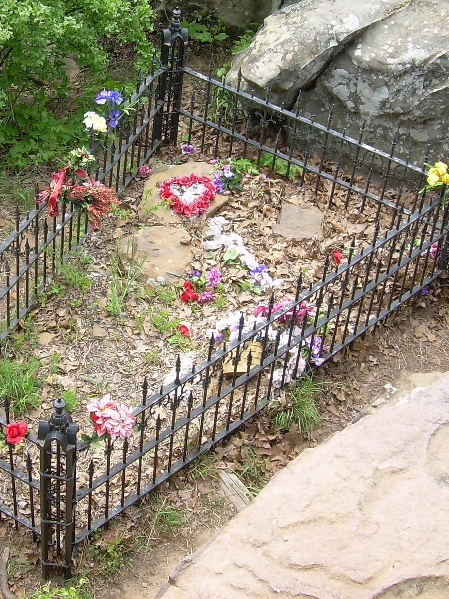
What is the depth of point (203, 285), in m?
6.355
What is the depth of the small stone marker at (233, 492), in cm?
517.2
